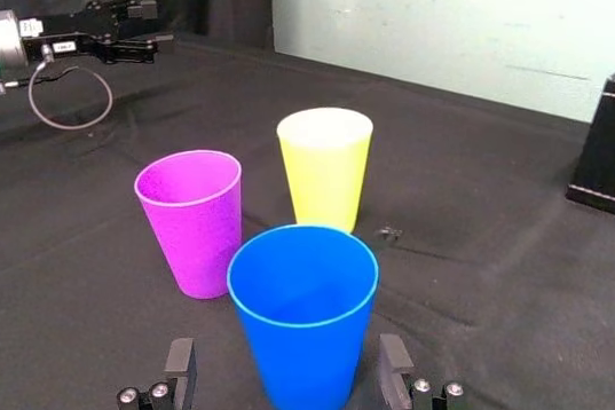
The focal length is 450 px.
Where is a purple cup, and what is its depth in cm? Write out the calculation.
Pixel: (188, 190)
Edge pixels: (187, 151), (187, 294)
Span in pixels = 294 - 151 = 143 px
Physical span ~ 9.3 cm
Depth = focal length * physical span / span in pixels = 450 * 9.3 / 143 = 29.3 cm
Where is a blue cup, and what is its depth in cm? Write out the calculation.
Pixel: (302, 281)
Edge pixels: (271, 400), (316, 226)
Span in pixels = sqrt((316 - 271)**2 + (400 - 226)**2) = 180 px
Physical span ~ 8.9 cm
Depth = focal length * physical span / span in pixels = 450 * 8.9 / 180 = 22.2 cm
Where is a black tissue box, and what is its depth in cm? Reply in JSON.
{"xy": [594, 181], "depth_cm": 32.5}
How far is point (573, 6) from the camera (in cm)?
62.3
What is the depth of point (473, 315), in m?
0.263
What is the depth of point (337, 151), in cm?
28.0
